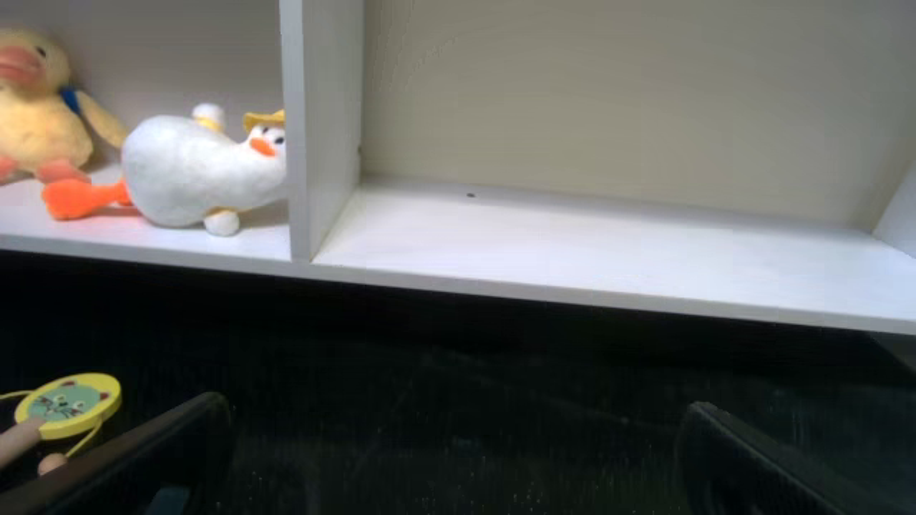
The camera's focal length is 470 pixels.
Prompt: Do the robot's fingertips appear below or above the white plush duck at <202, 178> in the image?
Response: below

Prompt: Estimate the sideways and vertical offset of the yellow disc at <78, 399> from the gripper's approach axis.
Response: left by 0.229 m, then down by 0.128 m

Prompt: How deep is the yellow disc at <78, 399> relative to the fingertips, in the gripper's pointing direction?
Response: 0.132 m

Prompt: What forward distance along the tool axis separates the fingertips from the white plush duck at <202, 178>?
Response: 0.215 m

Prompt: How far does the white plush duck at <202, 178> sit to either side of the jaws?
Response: left by 0.166 m

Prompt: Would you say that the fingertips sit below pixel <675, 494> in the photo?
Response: no

